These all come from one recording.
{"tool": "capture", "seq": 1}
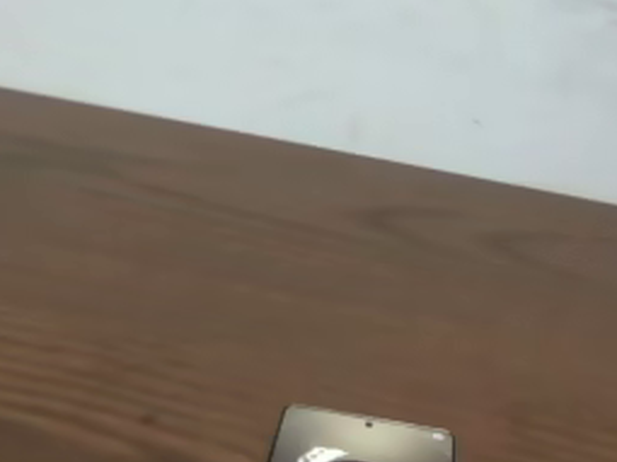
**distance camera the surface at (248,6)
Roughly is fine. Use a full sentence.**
Measured from the camera, the surface at (248,6) is 589mm away.

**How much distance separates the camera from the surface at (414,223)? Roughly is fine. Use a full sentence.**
The camera is separated from the surface at (414,223) by 527mm.

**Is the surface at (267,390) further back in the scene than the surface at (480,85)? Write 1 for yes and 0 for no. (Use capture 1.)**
0

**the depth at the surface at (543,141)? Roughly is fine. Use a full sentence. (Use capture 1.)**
The camera is separated from the surface at (543,141) by 591mm.

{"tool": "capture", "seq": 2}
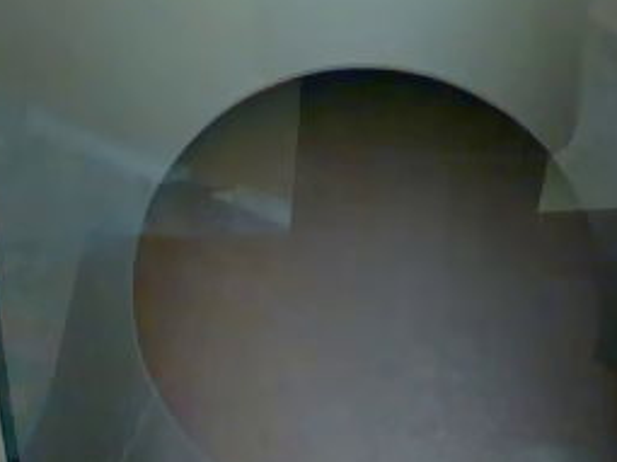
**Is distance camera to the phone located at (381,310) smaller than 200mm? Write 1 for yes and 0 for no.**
1

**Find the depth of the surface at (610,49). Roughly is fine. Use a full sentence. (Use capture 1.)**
The camera is separated from the surface at (610,49) by 553mm.

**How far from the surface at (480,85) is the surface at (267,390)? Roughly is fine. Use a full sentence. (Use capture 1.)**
The real-world distance between the surface at (267,390) and the surface at (480,85) is approximately 318mm.

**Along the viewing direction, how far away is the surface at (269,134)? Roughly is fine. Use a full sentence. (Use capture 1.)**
The camera's distance to the surface at (269,134) comes out to 630mm.

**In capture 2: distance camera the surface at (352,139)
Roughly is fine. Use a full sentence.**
The distance between the lens and the surface at (352,139) is 75mm.

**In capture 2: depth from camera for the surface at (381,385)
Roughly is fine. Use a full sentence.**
The surface at (381,385) appears at a camera distance of 80mm.

